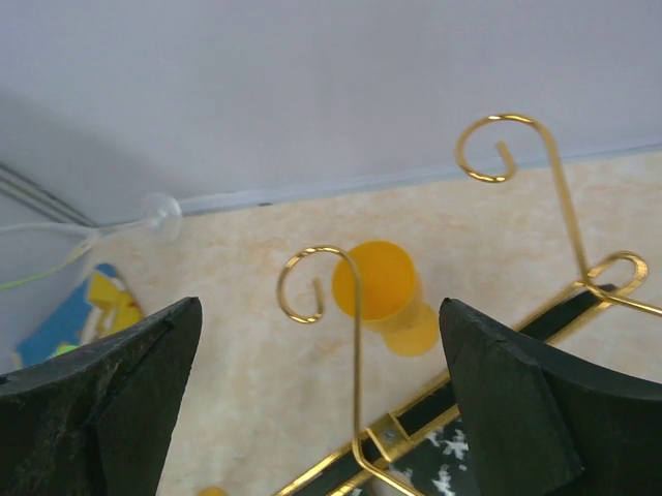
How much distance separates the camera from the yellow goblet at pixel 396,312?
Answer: Around 35.6 cm.
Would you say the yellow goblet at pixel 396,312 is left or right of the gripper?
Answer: Right.
